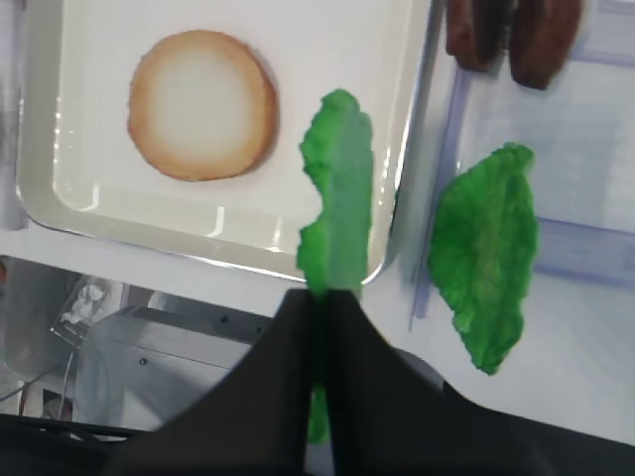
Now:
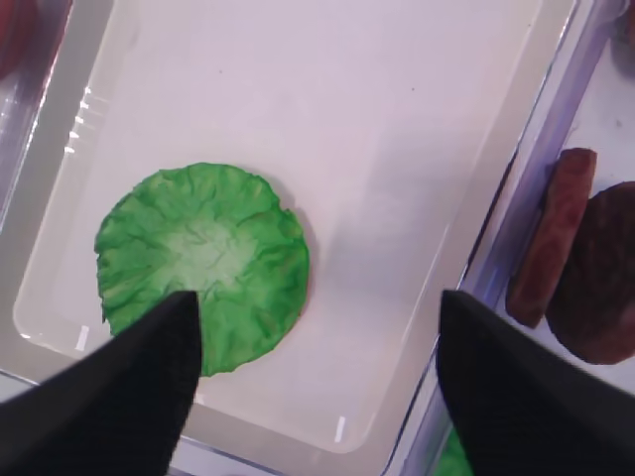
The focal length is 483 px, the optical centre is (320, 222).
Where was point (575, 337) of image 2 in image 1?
[528, 55]
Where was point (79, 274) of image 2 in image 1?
[101, 140]
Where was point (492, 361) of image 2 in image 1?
on the gripper
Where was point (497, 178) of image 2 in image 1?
out of view
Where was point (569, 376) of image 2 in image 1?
on the gripper
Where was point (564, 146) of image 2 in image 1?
out of view
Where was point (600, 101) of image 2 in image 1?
out of view
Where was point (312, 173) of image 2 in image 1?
out of view
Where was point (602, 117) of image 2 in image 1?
out of view
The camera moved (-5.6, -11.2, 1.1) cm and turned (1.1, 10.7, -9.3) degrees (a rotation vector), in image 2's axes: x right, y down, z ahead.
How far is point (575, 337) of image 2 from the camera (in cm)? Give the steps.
In image 1: (528, 55)
Lens distortion: small
Corrected for the turn = (528, 55) rotated by (-1.1, -10.7, 9.3) degrees = (449, 102)
Shift in y = 102 − 337 = -235 px
Pixels from centre = 102 − 222 = -120 px
Depth = (focal length × move down − pixels from centre × move ahead) / shift = (483 × (-11.2) − (-120) × 1.1) / (-235) = (-5409.6 − (-132)) / (-235) = -5277.6 / (-235) = 22.5 cm
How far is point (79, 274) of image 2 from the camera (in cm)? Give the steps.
In image 1: (101, 140)
Lens distortion: small
Corrected for the turn = (101, 140) rotated by (-1.1, -10.7, 9.3) degrees = (0, 95)
Shift in y = 95 − 274 = -179 px
Pixels from centre = 95 − 222 = -127 px
Depth = (focal length × move down − pixels from centre × move ahead) / shift = (483 × (-11.2) − (-127) × 1.1) / (-179) = (-5409.6 − (-139.7)) / (-179) = -5269.9 / (-179) = 29.4 cm
